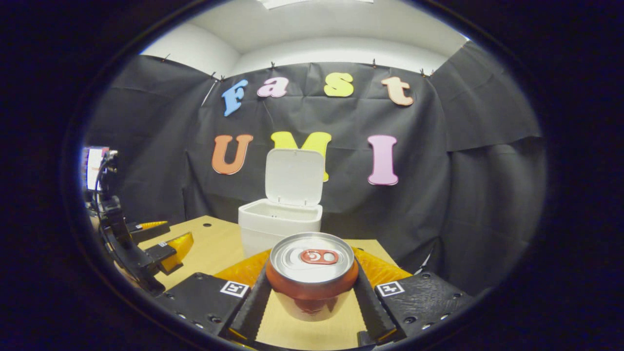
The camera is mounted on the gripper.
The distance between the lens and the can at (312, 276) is 0.078 m.
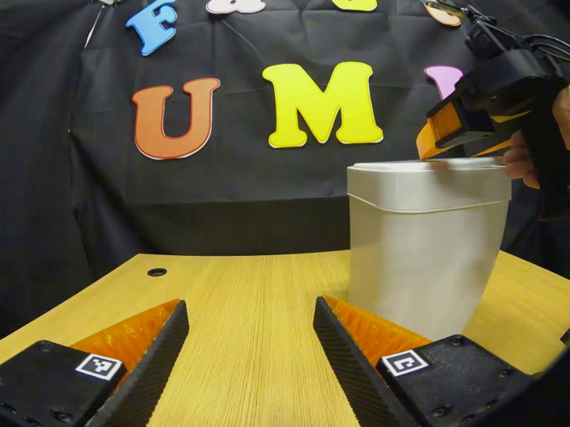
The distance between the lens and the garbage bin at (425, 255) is 0.256 m.
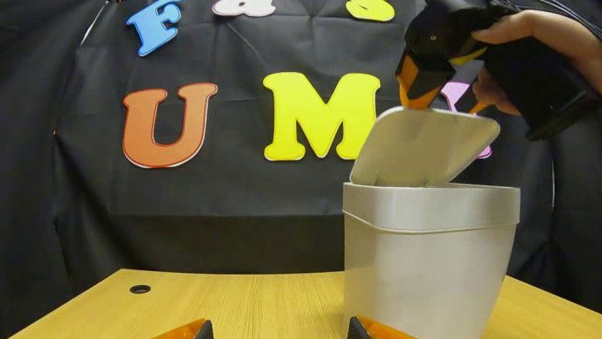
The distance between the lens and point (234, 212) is 0.662 m.
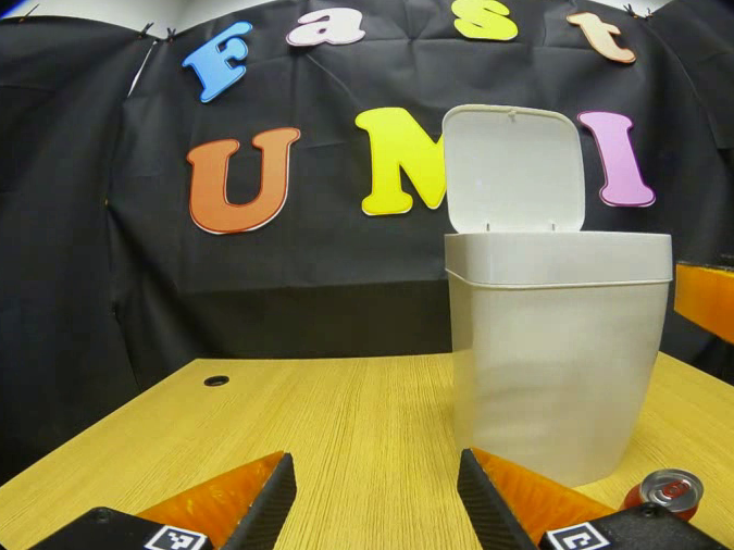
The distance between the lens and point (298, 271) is 0.722 m.
